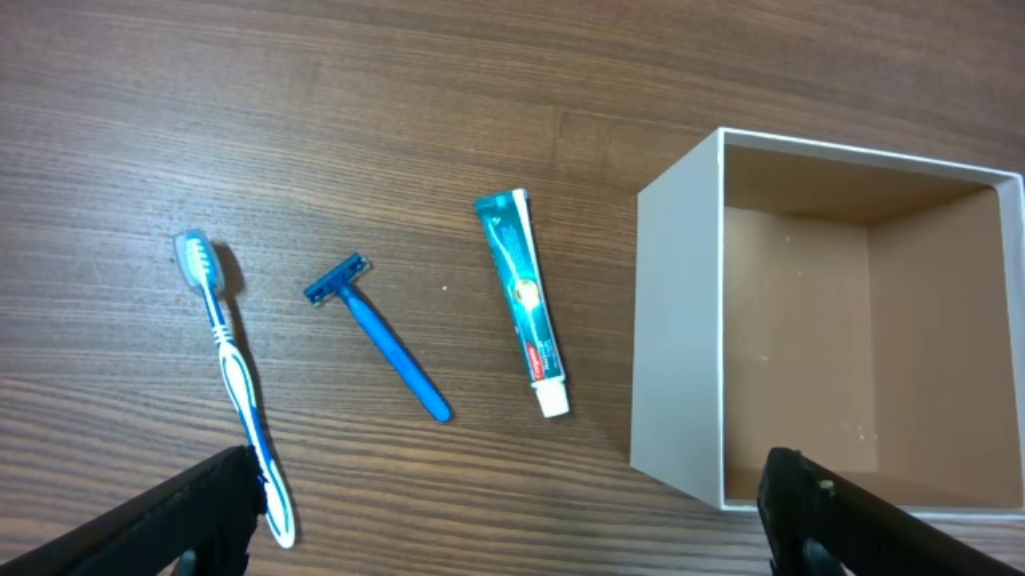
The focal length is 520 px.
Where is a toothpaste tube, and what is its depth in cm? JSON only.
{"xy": [503, 213], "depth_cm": 33.3}
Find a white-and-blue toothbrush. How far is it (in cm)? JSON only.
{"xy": [197, 258], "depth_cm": 28.6}
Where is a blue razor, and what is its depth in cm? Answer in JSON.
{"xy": [337, 282], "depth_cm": 30.7}
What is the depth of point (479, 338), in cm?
32.8
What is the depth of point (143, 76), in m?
0.319
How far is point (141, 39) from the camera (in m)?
0.322
